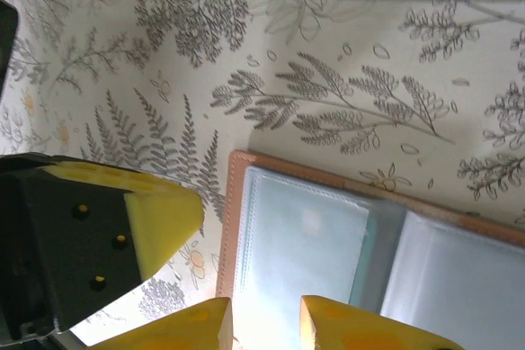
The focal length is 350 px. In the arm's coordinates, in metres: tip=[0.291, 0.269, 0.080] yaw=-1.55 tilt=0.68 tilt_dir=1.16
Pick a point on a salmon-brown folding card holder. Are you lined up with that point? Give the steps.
Salmon-brown folding card holder: at (458, 276)
Going straight down, the gripper lands at: (349, 249)
Error right in the picture ≈ 0.039 m
Error up in the picture ≈ -0.002 m
Picture right, in the arm's axes = (cos(yaw), sin(yaw)) = (cos(-1.55), sin(-1.55)) = (0.021, -1.000)
Picture up, in the arm's axes = (-sin(yaw), cos(yaw)) = (1.000, 0.021)
Move = error right * picture right + error up * picture up = 0.039 * (0.021, -1.000) + (-0.002) * (1.000, 0.021) = (-0.001, -0.039) m
New position = tip + move = (0.291, 0.269) + (-0.001, -0.039) = (0.290, 0.230) m
Distance to move = sqrt((-0.001)^2 + (-0.039)^2) = 0.039 m
Lined up (within 0.02 m)? 0.039 >= 0.02, so no
